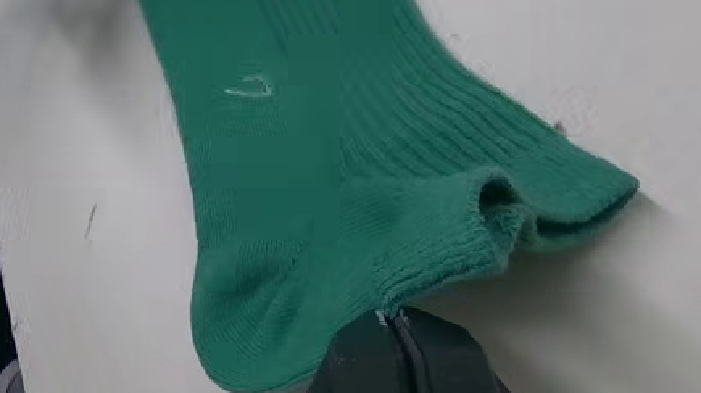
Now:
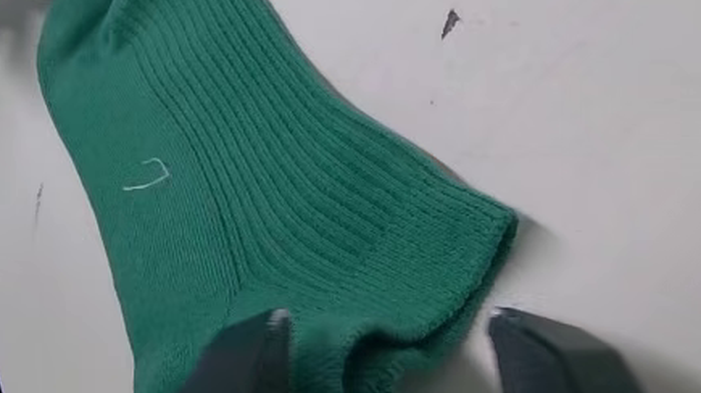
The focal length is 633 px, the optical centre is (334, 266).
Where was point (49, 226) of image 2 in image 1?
[100, 250]
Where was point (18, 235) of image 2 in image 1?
[63, 253]
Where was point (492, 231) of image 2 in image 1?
moved
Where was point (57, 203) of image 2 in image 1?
[112, 229]
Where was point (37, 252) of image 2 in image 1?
[84, 274]
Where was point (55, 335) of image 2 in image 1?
[95, 366]
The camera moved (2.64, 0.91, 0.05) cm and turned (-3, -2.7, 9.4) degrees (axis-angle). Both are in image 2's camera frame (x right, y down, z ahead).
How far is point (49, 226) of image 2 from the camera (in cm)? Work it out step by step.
In image 1: (100, 250)
Lens distortion: small
Without the rotation = (100, 250) rotated by (3, 2.7, -9.4) degrees = (131, 253)
Shift in x = 131 - 49 = 82 px
Pixels from centre = 131 - 334 = -203 px
Depth = (focal length * move right - pixels from centre * move ahead) / shift = (633 * 2.64 - (-203) * 0.05) / 82 = (1671.12 - (-10.15)) / 82 = 1681.27 / 82 = 20.5 cm
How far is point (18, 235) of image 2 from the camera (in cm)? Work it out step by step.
In image 1: (63, 253)
Lens distortion: small
Without the rotation = (63, 253) rotated by (3, 2.7, -9.4) degrees = (96, 262)
Shift in x = 96 - 18 = 78 px
Pixels from centre = 96 - 334 = -238 px
Depth = (focal length * move right - pixels from centre * move ahead) / shift = (633 * 2.64 - (-238) * 0.05) / 78 = (1671.12 - (-11.9)) / 78 = 1683.02 / 78 = 21.6 cm
